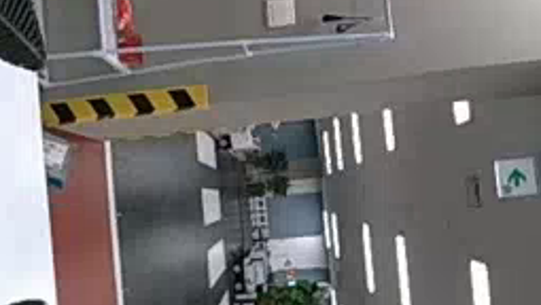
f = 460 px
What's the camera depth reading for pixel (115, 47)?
approx. 5.9 ft
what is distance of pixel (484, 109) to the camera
approx. 12.0 ft
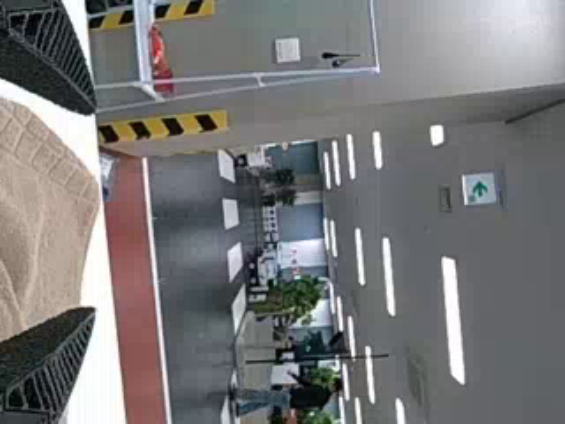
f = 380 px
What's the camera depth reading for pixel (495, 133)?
approx. 9.9 ft
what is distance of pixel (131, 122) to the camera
approx. 6.7 ft
